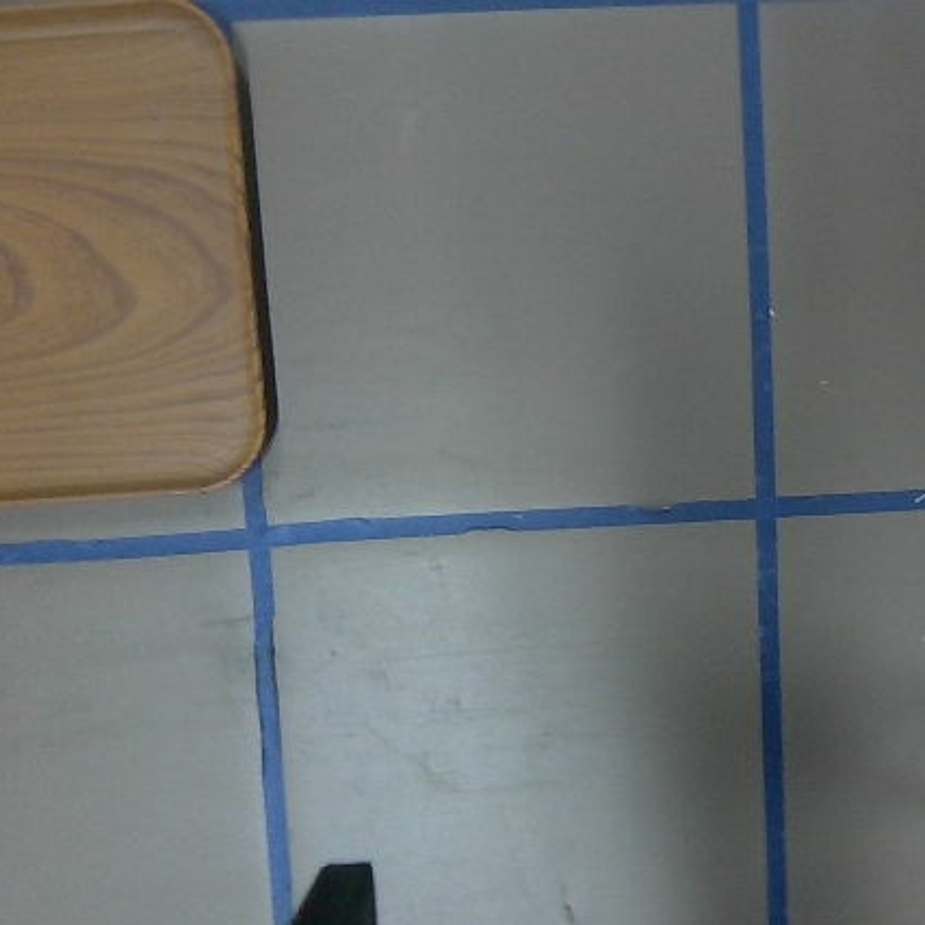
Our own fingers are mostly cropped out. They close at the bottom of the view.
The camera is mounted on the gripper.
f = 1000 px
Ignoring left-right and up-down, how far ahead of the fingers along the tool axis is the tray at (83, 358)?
31.4 cm or so.

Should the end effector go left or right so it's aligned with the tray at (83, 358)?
Confirmed: left.

